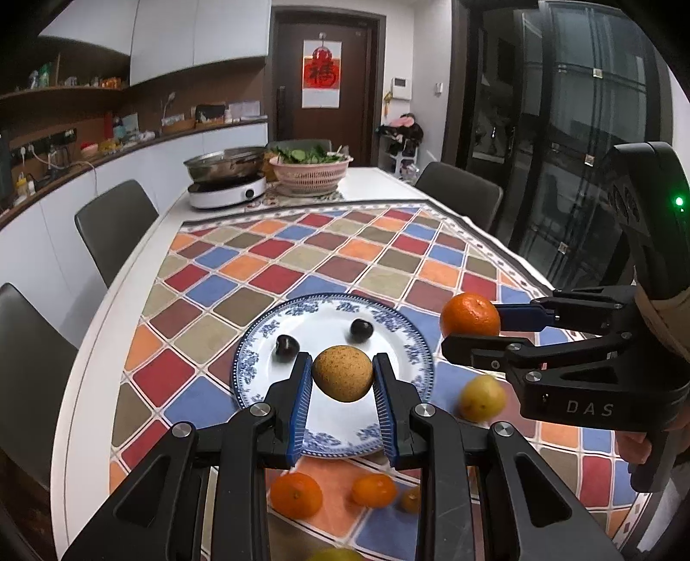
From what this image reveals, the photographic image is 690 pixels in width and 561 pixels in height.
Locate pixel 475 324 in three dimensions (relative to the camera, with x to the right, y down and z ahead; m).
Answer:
(0.078, 0.018, 0.141)

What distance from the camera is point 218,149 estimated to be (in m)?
1.485

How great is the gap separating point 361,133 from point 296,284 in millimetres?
2278

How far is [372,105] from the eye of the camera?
6.199ft

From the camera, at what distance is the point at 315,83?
68.08 inches

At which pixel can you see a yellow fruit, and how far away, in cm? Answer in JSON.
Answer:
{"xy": [482, 398], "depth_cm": 20.5}

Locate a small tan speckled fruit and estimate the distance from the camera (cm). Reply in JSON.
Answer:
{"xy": [343, 373], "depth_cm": 10.3}

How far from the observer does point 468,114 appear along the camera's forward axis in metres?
1.448

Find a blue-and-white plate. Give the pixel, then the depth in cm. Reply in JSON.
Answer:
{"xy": [388, 321], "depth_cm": 32.7}

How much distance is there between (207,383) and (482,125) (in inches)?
114.82

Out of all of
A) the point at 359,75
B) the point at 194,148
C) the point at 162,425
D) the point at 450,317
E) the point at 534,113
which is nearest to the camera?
the point at 450,317

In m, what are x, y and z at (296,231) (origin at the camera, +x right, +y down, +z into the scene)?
(-0.095, -0.130, 0.545)

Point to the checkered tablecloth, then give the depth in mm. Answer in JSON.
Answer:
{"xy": [302, 259], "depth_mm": 458}

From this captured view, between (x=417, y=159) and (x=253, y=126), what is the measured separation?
1349 mm

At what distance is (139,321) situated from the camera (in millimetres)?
315

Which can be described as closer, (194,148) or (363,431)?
(363,431)

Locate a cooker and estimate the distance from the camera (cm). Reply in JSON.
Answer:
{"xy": [226, 181], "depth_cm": 63.9}

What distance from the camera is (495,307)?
0.157m

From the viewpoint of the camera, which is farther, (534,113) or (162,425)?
(534,113)

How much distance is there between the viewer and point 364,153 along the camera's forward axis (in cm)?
222.1

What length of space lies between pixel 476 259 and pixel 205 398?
523mm

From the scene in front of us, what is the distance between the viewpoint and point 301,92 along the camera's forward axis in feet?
5.769
